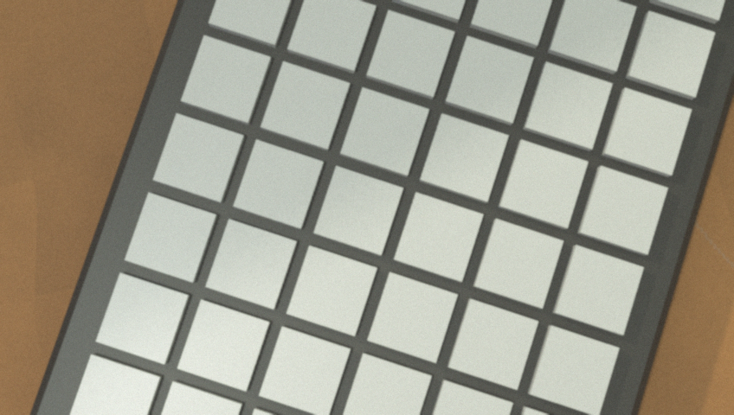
1. Please report the distance between the lens and the point at (x=251, y=122). Report lengths in centimeters.
~25.7 centimetres
2. What's the range from the camera to the point at (x=449, y=253) in centimeters?
~25.2 centimetres
3. What's the as-the-crow-flies distance from the point at (x=691, y=81) to the point at (x=230, y=0) in centimeters?
~10.7 centimetres
4. Depth reading at the point at (x=691, y=81) in centimeters?
~25.7 centimetres
